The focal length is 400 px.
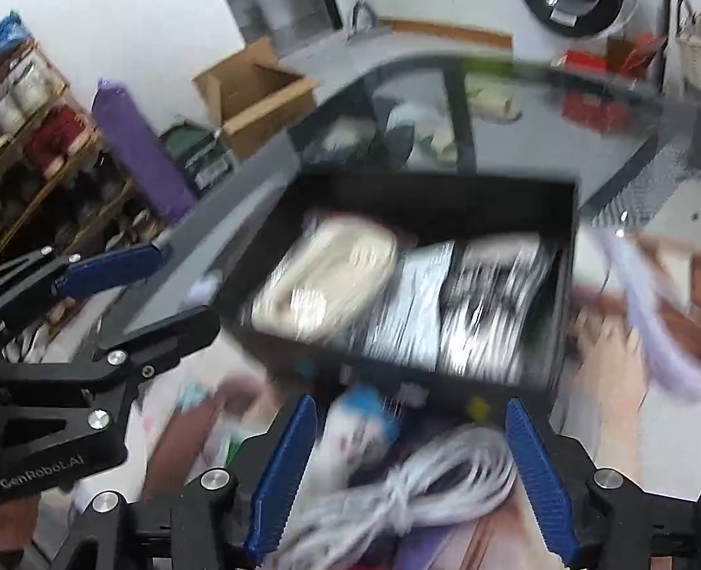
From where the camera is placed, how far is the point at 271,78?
128.0 cm

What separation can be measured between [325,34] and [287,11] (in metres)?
0.293

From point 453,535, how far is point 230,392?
0.168m

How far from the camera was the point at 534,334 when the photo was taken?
0.178 m

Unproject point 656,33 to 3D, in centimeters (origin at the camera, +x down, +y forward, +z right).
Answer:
(-78.6, 75.1, 86.8)

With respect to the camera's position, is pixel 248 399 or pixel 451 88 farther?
pixel 451 88

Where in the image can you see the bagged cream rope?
(326, 275)

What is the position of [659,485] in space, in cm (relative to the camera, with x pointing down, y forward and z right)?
(9.8, 13.2, 14.7)

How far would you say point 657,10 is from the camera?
2.282ft

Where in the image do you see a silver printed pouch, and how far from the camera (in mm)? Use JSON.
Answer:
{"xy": [491, 294], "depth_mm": 196}

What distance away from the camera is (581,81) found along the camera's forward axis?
1.261ft

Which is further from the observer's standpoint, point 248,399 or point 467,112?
point 467,112

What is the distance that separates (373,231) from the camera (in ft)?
0.808

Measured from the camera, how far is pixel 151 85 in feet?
4.021

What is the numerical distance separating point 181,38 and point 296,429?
5.160 ft

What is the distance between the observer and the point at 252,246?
0.229 meters

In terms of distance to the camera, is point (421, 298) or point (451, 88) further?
point (451, 88)

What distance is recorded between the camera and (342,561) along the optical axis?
6.40 inches

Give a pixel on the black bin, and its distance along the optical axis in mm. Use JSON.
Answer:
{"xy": [561, 215], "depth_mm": 194}

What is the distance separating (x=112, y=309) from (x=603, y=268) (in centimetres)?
45.2
